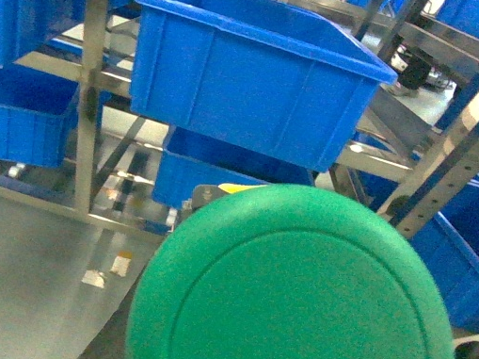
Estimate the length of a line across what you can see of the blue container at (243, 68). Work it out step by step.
Real size: about 32.8 cm
Endpoints: (139, 35), (364, 108)
Size in pixels = sqrt((364 - 139)^2 + (108 - 35)^2) = 237 px
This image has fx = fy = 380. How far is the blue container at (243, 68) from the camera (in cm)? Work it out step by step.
Depth = focal length * real size / size in pixels = 380 * 32.8 / 237 = 52.6 cm
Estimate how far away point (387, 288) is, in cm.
7.4
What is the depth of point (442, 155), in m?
0.695
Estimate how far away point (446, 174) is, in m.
0.757
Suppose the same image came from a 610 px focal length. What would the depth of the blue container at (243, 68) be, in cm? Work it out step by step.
Depth = focal length * real size / size in pixels = 610 * 32.8 / 237 = 84.4 cm
